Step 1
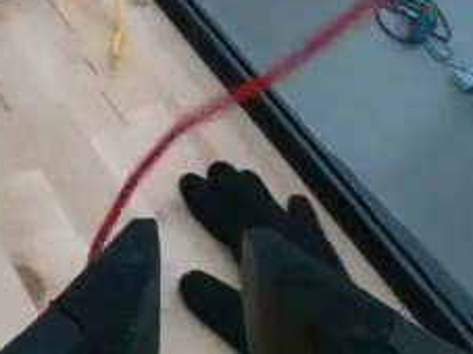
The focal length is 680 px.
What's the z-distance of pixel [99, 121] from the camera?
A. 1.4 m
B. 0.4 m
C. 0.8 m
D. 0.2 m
B

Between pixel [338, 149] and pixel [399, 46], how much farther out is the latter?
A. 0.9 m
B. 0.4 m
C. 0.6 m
C

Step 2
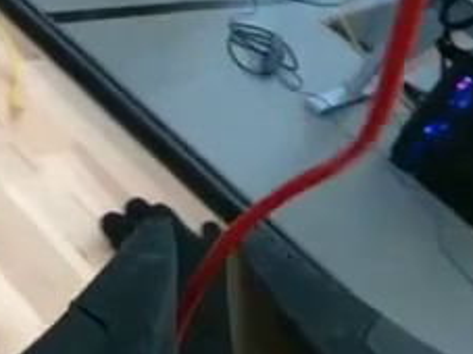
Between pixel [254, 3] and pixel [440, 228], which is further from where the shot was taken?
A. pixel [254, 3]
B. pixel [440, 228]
A

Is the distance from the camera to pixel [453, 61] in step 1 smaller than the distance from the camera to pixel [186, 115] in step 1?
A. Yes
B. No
B

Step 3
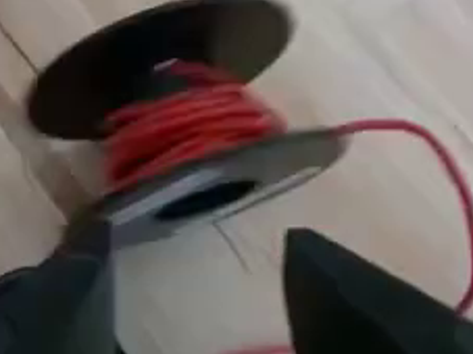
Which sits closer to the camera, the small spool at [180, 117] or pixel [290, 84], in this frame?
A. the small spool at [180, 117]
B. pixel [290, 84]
A

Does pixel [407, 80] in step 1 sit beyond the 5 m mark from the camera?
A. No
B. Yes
A

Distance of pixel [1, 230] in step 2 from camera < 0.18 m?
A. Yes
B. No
B

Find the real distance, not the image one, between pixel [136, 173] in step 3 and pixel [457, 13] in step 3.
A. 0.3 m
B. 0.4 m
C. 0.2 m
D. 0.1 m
C

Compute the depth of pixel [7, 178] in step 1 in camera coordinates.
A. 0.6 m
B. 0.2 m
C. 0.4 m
C

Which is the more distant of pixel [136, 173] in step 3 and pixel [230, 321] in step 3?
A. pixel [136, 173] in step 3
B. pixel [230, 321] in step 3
B

